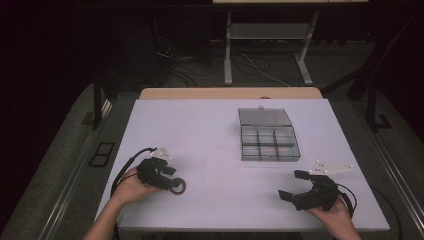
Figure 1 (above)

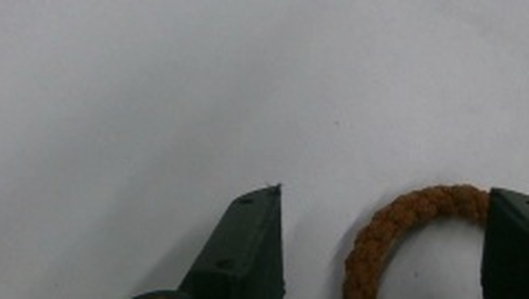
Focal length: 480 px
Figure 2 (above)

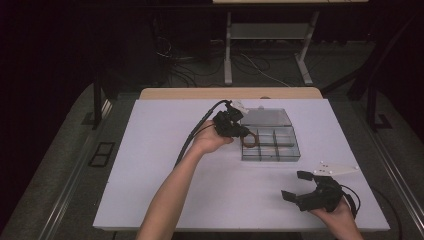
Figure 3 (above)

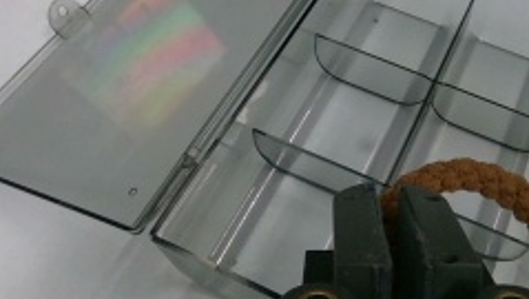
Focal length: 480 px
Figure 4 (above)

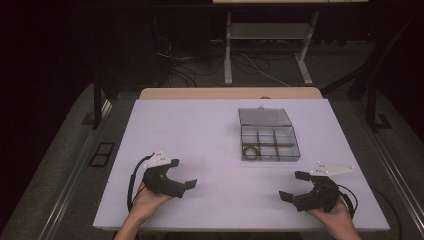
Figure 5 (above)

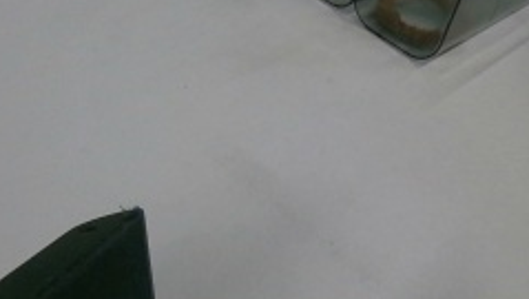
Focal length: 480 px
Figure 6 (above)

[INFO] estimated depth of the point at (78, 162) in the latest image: 7.8in
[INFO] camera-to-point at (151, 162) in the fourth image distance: 8.9in
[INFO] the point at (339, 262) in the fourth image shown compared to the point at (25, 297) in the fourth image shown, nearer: the point at (339, 262) in the fourth image shown
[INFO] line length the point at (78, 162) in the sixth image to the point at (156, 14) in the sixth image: 4.2in
